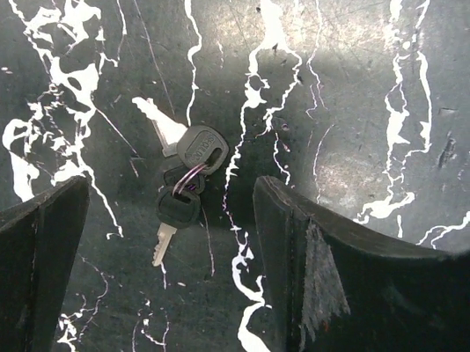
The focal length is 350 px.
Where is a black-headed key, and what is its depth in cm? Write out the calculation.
Location: (201, 145)
Edge pixels: (184, 135), (221, 164)
Apparent span = √((221 − 184)² + (164 − 135)²) = 47 px
True span ≈ 2.4 cm
Depth = focal length × true span ÷ apparent span = 350 × 2.4 ÷ 47 = 17.9 cm
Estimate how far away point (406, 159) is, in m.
0.157
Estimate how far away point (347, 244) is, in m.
0.073
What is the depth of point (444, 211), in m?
0.158
